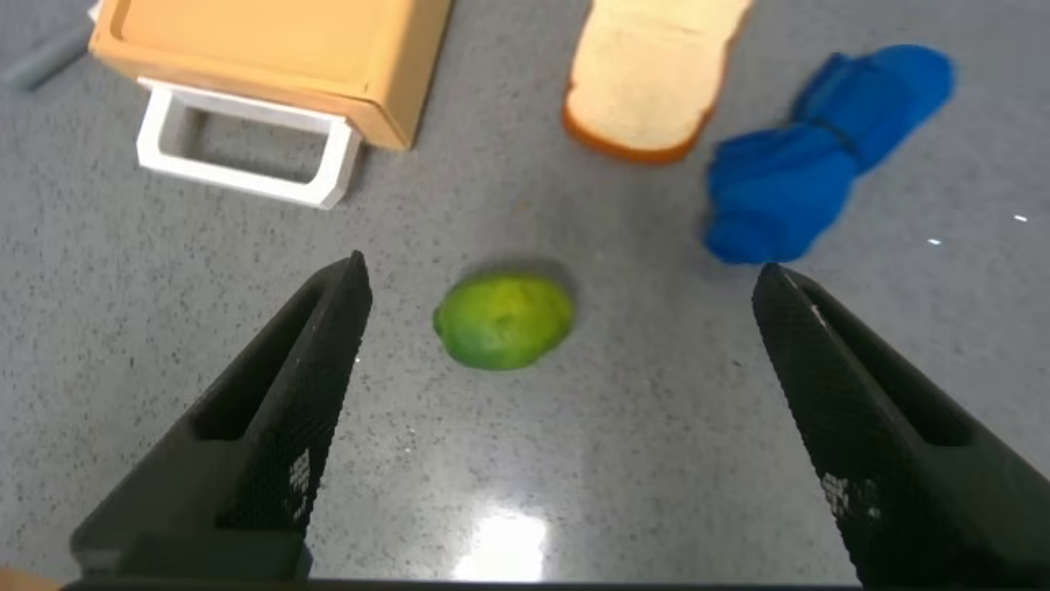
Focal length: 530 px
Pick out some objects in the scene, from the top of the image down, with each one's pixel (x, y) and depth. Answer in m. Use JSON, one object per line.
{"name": "gray marker", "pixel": [51, 56], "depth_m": 0.416}
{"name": "orange box with handle", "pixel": [368, 63], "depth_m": 0.318}
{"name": "toy bread slice", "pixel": [647, 76], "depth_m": 0.367}
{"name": "blue cloth", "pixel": [773, 192], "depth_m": 0.315}
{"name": "green toy lime", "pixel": [502, 319], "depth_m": 0.312}

